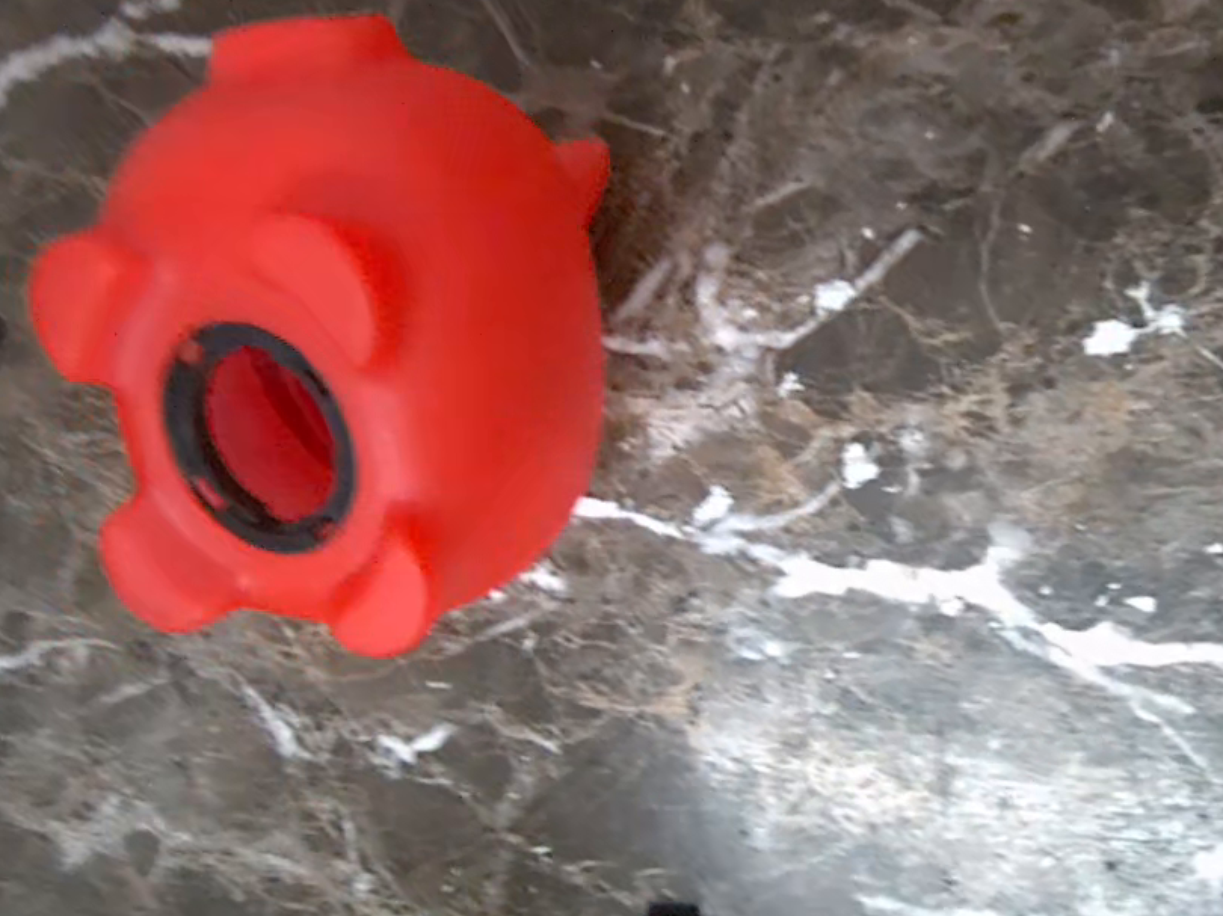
Check whether the width of the red plastic piggy bank at (x=328, y=310) is under 0.2 m.
=> Yep.
